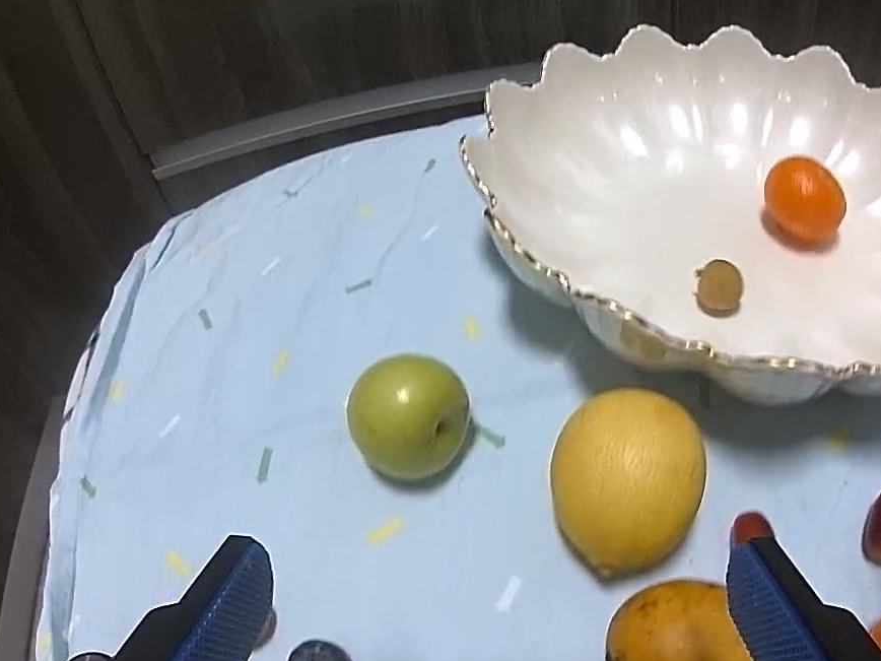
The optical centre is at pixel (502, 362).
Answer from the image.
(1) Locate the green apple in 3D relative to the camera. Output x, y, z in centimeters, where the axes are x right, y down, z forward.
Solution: (-3.3, 1.1, 22.7)
